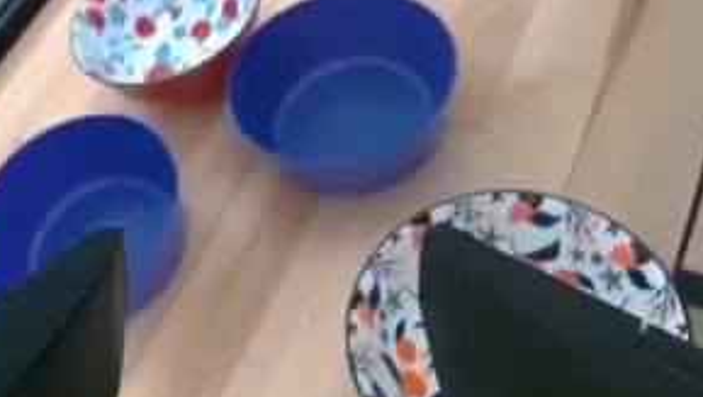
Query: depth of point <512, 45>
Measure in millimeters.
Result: 457 mm
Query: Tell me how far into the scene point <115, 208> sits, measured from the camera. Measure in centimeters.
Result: 44.1 cm
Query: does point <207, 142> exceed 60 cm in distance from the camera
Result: No
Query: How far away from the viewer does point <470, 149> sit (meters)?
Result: 0.424 m
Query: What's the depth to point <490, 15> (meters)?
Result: 0.472 m
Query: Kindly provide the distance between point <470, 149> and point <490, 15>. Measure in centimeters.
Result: 9.6 cm
